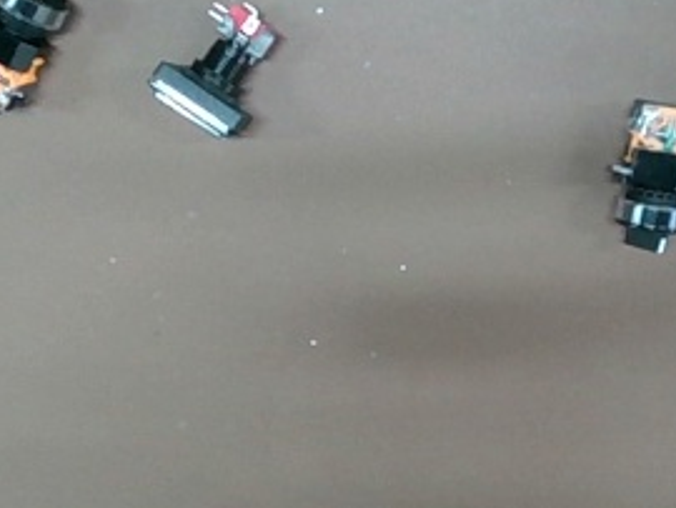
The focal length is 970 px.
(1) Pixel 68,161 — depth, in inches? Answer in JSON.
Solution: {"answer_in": 21.7}
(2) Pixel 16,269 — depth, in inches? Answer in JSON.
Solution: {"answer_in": 22.5}
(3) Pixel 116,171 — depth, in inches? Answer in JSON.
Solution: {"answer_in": 21.6}
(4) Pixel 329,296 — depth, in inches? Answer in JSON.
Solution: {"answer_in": 21.7}
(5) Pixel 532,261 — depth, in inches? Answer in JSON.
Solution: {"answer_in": 20.9}
